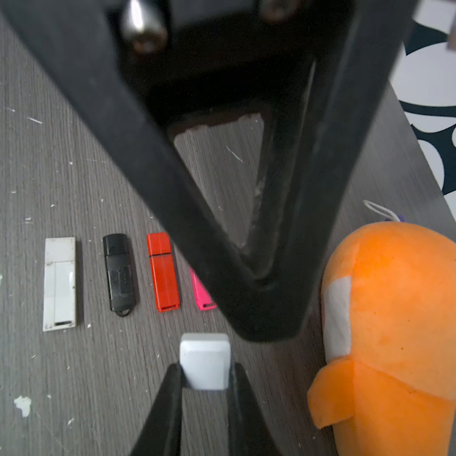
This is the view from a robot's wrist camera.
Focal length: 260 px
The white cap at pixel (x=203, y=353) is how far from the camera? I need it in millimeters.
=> 89 mm.
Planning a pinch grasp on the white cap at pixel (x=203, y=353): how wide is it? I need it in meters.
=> 0.018 m.
